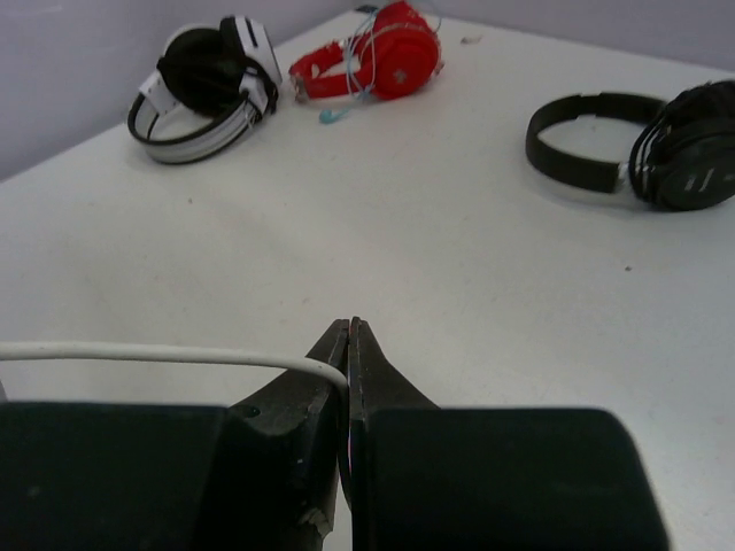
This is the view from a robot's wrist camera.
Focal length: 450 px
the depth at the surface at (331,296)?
Approximately 13.5 inches.
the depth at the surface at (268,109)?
Approximately 21.8 inches.
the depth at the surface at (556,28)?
Approximately 22.6 inches.
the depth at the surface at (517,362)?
Approximately 11.2 inches.
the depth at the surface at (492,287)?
Approximately 12.9 inches.
